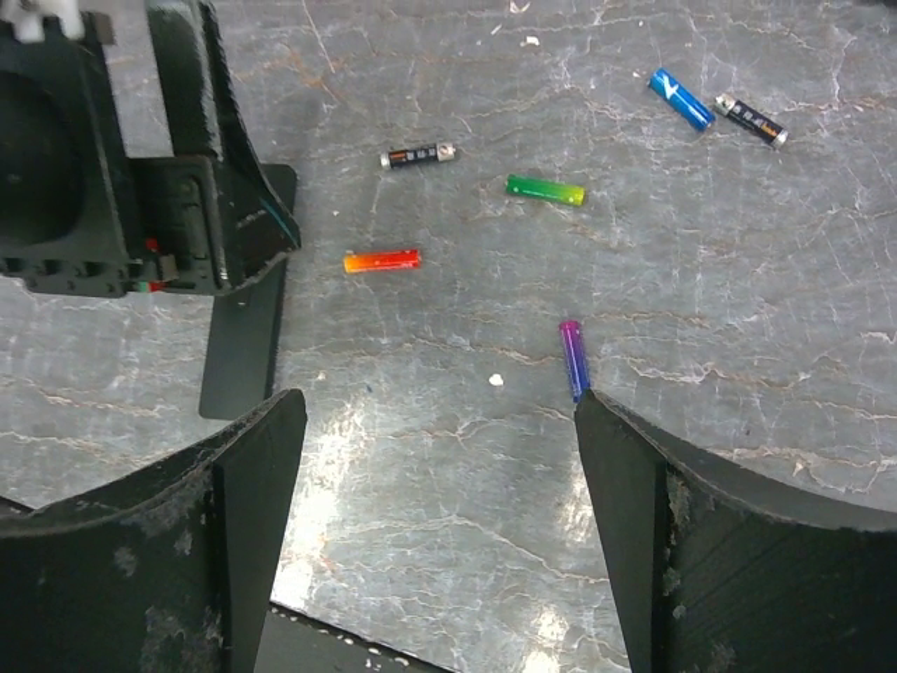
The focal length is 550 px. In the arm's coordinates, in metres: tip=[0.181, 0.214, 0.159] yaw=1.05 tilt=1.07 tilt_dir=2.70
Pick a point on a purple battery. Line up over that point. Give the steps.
Purple battery: at (571, 332)
Spot straight below the gripper: (480, 419)
Gap right in the picture ≈ 0.050 m
Gap up in the picture ≈ 0.044 m
Picture right, in the arm's axes = (cos(yaw), sin(yaw)) = (cos(1.05), sin(1.05)) = (0.498, 0.867)
Picture up, in the arm's axes = (-sin(yaw), cos(yaw)) = (-0.867, 0.498)
Move = gap right × picture right + gap up × picture up = 0.050 × (0.498, 0.867) + 0.044 × (-0.867, 0.498) = (-0.013, 0.065) m
New position = tip + move = (0.181, 0.214) + (-0.013, 0.065) = (0.168, 0.279) m
Length of the move = √((-0.013)² + 0.065²) = 0.066 m
Already lined up (within 0.02 m)? 0.066 ≥ 0.02, so no
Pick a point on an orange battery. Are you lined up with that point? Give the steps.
Orange battery: at (397, 260)
Spot straight below the gripper: (480, 419)
Gap right in the picture ≈ -0.043 m
Gap up in the picture ≈ 0.087 m
Picture right, in the arm's axes = (cos(yaw), sin(yaw)) = (cos(1.05), sin(1.05)) = (0.498, 0.867)
Picture up, in the arm's axes = (-sin(yaw), cos(yaw)) = (-0.867, 0.498)
Move = gap right × picture right + gap up × picture up = -0.043 × (0.498, 0.867) + 0.087 × (-0.867, 0.498) = (-0.097, 0.006) m
New position = tip + move = (0.181, 0.214) + (-0.097, 0.006) = (0.084, 0.220) m
Length of the move = √((-0.097)² + 0.006²) = 0.097 m
Lined up (within 0.02 m)? 0.097 ≥ 0.02, so no
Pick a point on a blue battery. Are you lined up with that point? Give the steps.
Blue battery: at (680, 98)
Spot straight below the gripper: (480, 419)
Gap right in the picture ≈ 0.115 m
Gap up in the picture ≈ 0.171 m
Picture right, in the arm's axes = (cos(yaw), sin(yaw)) = (cos(1.05), sin(1.05)) = (0.498, 0.867)
Picture up, in the arm's axes = (-sin(yaw), cos(yaw)) = (-0.867, 0.498)
Move = gap right × picture right + gap up × picture up = 0.115 × (0.498, 0.867) + 0.171 × (-0.867, 0.498) = (-0.091, 0.185) m
New position = tip + move = (0.181, 0.214) + (-0.091, 0.185) = (0.090, 0.399) m
Length of the move = √((-0.091)² + 0.185²) = 0.206 m
Lined up (within 0.02 m)? 0.206 ≥ 0.02, so no
